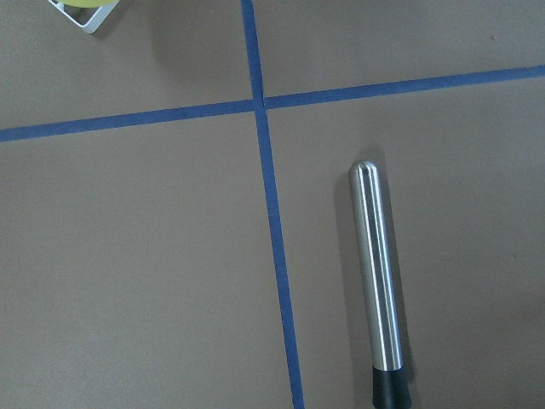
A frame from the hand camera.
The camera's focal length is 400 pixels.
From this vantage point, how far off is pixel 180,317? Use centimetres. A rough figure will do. Pixel 180,317 sits about 34 centimetres away.
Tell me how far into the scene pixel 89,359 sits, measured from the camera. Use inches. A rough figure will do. I'd say 13 inches.
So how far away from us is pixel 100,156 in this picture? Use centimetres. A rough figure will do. Depth: 33 centimetres.
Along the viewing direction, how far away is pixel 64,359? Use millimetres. Maybe 335 millimetres.
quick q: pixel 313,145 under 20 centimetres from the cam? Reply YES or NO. NO
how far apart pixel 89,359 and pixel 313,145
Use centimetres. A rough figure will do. Looks like 26 centimetres.
